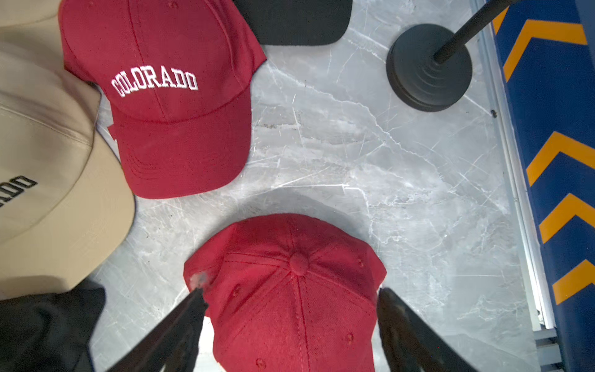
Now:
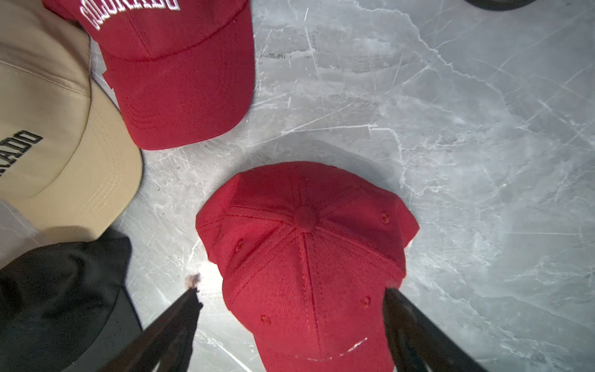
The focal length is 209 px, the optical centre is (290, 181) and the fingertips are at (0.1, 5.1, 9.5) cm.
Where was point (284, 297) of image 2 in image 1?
[280, 338]
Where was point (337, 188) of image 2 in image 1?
[322, 237]
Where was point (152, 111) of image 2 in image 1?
[156, 165]
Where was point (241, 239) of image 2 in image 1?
[238, 284]
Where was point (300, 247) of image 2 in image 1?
[295, 289]
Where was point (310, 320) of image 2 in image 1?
[304, 358]
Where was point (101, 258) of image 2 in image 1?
[71, 312]
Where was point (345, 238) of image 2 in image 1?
[331, 280]
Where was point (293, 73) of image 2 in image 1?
[283, 140]
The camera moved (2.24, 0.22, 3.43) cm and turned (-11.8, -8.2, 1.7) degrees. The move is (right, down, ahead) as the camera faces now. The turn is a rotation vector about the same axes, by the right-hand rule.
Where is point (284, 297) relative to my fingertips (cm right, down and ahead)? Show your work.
Match in image 1: (280, 338)
Lens distortion: small
Without the rotation = (280, 338) rotated by (11.8, 8.2, -1.7) degrees = (313, 279)
Shift in x = 313 - 284 = 29 px
Pixels from centre = 313 - 290 = 23 px
Depth = (focal length × move right - pixels from centre × move ahead) / shift = (209 × 2.24 - 23 × 3.43) / 29 = (468.16 - 78.89) / 29 = 389.27 / 29 = 13.4 cm
Right of the camera ≈ -0.4 cm
Down from the camera ≈ 6.9 cm
From the fingertips = (right, down, depth) - fingertips = (-0.4, 6.9, 13.4) - (0.1, 5.1, 9.5) = (-0.5, 1.8, 3.9) cm
Between the fingers? no
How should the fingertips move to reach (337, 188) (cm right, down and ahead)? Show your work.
Match in image 1: (322, 237)
Lens distortion: small
Without the rotation = (322, 237) rotated by (11.8, 8.2, -1.7) degrees = (353, 192)
Shift in x = 353 - 337 = 16 px
Pixels from centre = 353 - 290 = 63 px
Depth = (focal length × move right - pixels from centre × move ahead) / shift = (209 × 2.24 - 63 × 3.43) / 16 = (468.16 - 216.09) / 16 = 252.07 / 16 = 15.8 cm
Right of the camera = (x - centre x) × depth / focal length = (337 - 290) × 15.8 / 209 = 3.6 cm
Down from the camera = (y - centre y) × depth / focal length = (188 - 181) × 15.8 / 209 = 0.5 cm
From the fingertips = (right, down, depth) - fingertips = (3.6, 0.5, 15.8) - (0.1, 5.1, 9.5) = (3.5, -4.6, 6.3) cm
Between the fingers? no
